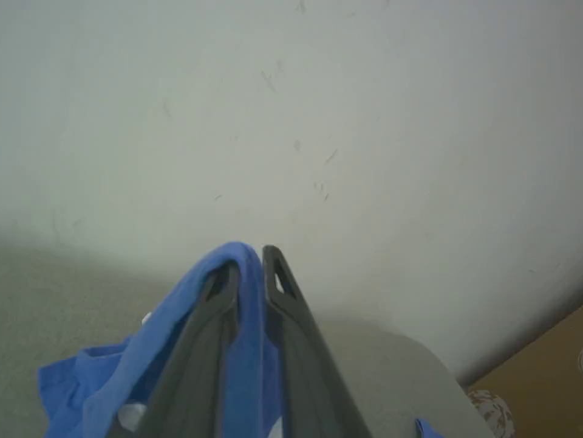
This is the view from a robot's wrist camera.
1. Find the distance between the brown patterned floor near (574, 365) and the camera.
839 mm
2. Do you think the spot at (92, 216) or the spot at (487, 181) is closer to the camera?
The spot at (92, 216)
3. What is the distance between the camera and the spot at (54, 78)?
350 mm
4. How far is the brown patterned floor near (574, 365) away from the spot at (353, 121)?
935 mm
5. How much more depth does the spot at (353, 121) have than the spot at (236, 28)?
98 mm
